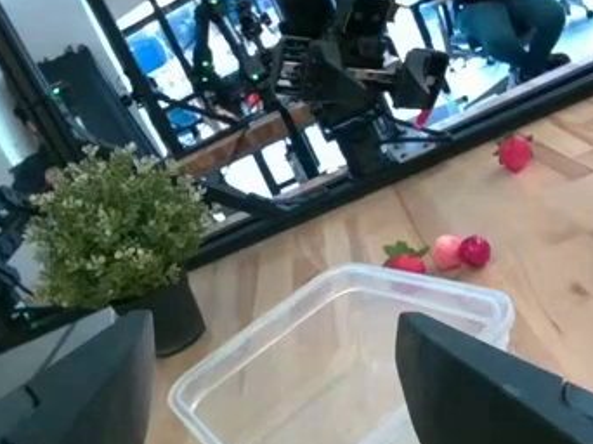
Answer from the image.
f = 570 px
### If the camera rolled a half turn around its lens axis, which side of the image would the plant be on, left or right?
Right.

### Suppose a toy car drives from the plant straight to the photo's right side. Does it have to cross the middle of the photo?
Yes.

